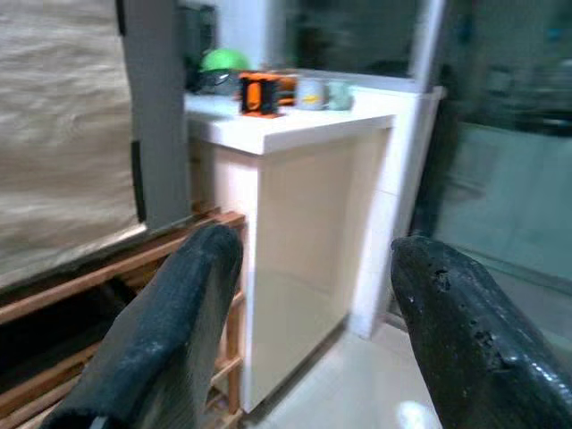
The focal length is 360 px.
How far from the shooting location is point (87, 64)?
0.41 meters

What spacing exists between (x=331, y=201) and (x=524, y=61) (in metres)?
0.61

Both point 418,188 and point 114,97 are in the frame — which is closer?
point 114,97

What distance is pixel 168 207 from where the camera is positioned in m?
0.57

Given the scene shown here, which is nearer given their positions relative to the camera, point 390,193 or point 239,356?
point 239,356

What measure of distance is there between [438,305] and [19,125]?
0.45 metres

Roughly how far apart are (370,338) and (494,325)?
131.4cm

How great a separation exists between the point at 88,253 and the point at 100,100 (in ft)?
0.65

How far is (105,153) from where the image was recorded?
0.46 m

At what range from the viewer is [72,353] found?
0.54 metres

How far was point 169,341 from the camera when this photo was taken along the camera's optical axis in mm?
57

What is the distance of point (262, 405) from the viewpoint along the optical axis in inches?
39.71

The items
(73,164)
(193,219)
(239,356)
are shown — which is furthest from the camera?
(239,356)

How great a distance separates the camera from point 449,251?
0.08 metres

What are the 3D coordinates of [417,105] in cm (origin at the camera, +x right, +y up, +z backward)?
(34.6, 27.5, -94.5)

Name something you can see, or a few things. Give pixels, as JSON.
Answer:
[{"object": "white counter", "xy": [295, 134]}]

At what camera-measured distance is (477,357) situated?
61 mm

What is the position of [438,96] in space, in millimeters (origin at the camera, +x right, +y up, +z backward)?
(429, 322, -1011)
